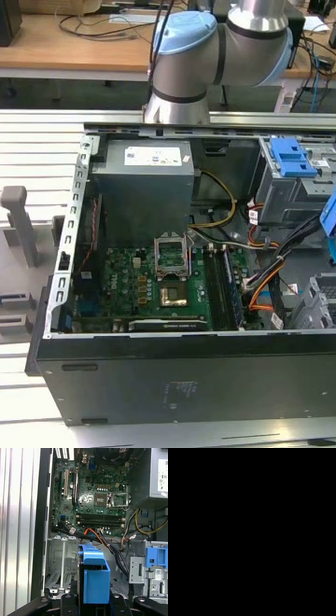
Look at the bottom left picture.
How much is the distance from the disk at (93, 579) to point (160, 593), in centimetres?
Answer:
Roughly 28.6 centimetres
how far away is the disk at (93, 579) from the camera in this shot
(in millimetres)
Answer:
Roughly 111 millimetres
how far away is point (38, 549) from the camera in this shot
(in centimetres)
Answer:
Roughly 29.6 centimetres
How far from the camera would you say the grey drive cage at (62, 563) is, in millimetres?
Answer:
Roughly 317 millimetres
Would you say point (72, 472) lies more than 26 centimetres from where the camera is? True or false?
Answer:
True
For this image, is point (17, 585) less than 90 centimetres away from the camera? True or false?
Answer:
True
